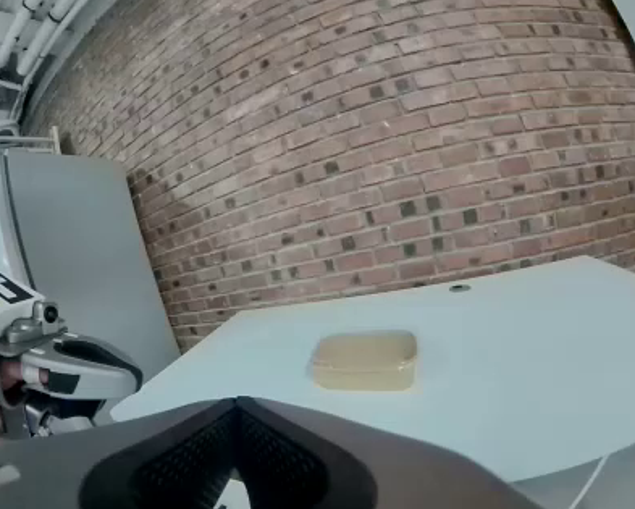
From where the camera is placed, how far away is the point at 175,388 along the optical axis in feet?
1.354

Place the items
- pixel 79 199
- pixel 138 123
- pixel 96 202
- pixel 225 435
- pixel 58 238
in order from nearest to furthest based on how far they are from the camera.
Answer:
pixel 225 435, pixel 58 238, pixel 79 199, pixel 96 202, pixel 138 123

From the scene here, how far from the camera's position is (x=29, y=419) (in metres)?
0.085

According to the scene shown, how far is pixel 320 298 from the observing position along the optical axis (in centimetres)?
85.0

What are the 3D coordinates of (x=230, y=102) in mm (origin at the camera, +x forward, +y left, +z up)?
(779, 282, 561)

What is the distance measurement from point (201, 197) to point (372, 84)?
2.333 feet

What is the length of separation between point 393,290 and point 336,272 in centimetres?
19.1

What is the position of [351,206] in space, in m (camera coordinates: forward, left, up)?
(0.786, -0.108, 0.151)

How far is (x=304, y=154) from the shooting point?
0.779 m

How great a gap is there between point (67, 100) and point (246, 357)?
1879 mm

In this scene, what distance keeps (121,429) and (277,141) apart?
2.804 feet

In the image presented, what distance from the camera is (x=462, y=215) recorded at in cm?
74.3

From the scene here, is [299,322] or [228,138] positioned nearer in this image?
[299,322]

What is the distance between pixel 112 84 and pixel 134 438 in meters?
1.537

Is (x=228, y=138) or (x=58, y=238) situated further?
(x=228, y=138)

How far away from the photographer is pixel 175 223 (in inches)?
35.31

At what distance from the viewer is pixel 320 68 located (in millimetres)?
722

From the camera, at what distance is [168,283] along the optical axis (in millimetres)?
955

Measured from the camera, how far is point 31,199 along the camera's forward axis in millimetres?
408

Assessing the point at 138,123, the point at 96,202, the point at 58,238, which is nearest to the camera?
the point at 58,238

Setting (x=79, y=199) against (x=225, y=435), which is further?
(x=79, y=199)

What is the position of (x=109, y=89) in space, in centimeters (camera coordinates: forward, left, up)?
(83.1, 98.1, 90.5)

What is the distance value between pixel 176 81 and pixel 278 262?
0.859 metres
